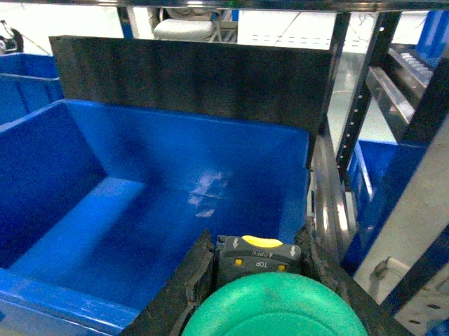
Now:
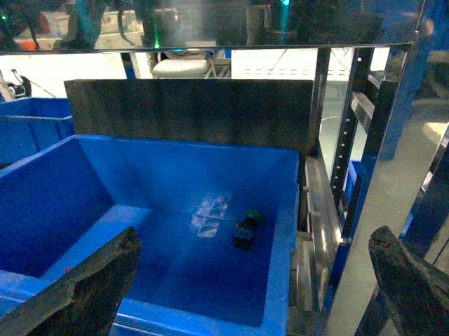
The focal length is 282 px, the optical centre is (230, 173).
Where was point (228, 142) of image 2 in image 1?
[231, 116]
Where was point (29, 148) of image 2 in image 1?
[18, 109]
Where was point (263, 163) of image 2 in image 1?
[268, 142]
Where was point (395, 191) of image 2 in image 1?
[435, 197]
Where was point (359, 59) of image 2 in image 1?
[381, 29]
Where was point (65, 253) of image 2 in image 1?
[53, 226]
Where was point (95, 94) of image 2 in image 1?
[85, 54]
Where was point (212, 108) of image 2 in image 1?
[216, 76]
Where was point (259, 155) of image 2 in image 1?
[264, 133]
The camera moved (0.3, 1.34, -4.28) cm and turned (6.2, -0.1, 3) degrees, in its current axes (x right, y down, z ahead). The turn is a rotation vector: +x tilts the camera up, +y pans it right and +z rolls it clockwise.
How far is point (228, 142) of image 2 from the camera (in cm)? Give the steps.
Match in image 1: (231, 116)
Lens distortion: small
With the camera's turn undone = (231, 116) rotated by (-6.2, 0.1, -3) degrees = (229, 147)
Parallax in y = 147 - 142 = 5 px, too small to triangulate
Depth by eye ~ 53.0 cm
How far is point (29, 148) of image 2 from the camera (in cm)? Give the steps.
Match in image 1: (18, 109)
Lens distortion: small
With the camera's turn undone = (18, 109) rotated by (-6.2, 0.1, -3) degrees = (20, 151)
Parallax in x = 20 - 29 = -9 px, too small to triangulate
Depth by eye ~ 89.8 cm
